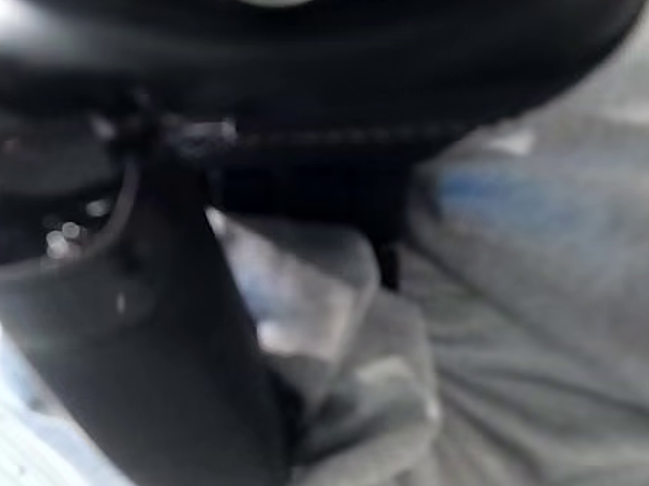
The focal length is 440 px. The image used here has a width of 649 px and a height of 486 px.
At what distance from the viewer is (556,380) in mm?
98

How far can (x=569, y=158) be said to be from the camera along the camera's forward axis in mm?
120

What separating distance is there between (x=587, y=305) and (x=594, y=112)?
0.056m

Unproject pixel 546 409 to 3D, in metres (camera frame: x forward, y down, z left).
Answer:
(0.095, 0.036, -0.047)

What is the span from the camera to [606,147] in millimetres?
121

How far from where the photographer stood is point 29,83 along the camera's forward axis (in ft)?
0.154

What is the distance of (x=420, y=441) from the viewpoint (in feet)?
0.256

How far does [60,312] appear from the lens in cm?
5.1

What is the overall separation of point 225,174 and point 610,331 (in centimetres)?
9.0

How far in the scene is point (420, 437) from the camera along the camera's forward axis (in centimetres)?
7.8

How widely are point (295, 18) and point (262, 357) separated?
51 millimetres

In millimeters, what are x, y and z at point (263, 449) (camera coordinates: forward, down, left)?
(74, 36, 11)

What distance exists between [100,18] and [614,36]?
0.195 feet

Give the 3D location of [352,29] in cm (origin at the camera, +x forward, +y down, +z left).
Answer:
(4.6, -2.1, -0.3)

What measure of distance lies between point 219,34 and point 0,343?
86mm

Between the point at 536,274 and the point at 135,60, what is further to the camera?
the point at 536,274

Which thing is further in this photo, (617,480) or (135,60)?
(617,480)

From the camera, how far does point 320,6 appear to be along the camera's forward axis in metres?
0.044

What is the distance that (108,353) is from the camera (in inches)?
2.15

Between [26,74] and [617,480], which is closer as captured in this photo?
[26,74]

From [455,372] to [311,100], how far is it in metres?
0.068
